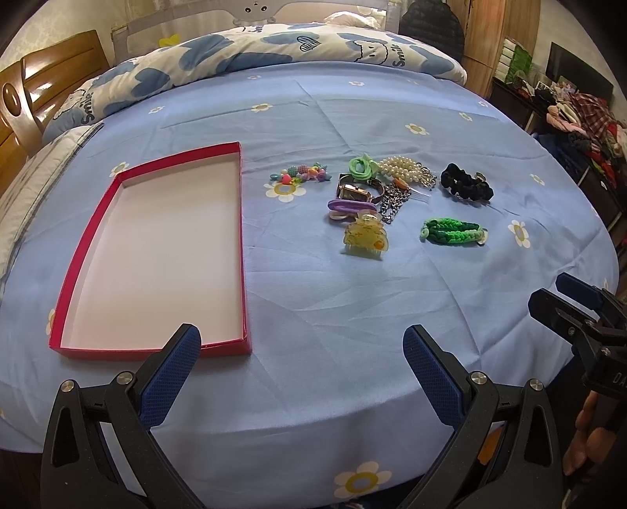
- How far back from the lens is point (x=309, y=125)? Roughly is fine. Use a full sentence.
- The camera is separated from point (x=309, y=125) by 15 inches.
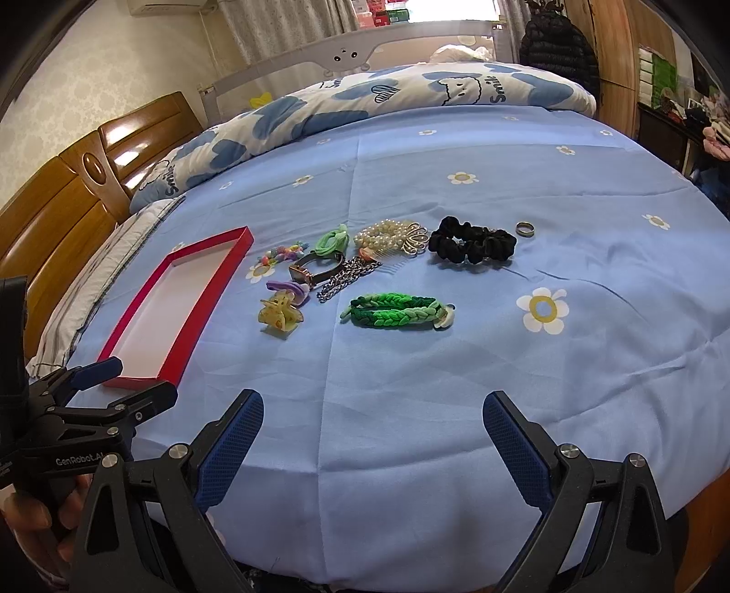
- How far back from the lens is point (x=247, y=540)? Roughly is fine. Use a full sentence.
- The camera is separated from point (x=247, y=540) by 5 inches.
